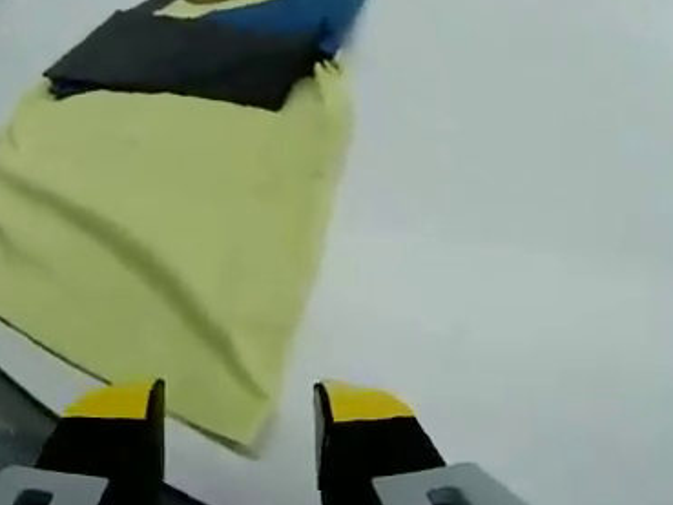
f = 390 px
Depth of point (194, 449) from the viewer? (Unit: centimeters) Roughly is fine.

15 cm

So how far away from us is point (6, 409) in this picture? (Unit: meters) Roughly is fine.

0.15 m

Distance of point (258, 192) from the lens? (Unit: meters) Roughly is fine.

0.20 m

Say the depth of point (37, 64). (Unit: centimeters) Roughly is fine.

36 cm

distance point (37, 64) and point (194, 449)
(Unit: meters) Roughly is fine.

0.52 m

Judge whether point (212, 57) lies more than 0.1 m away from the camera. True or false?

true

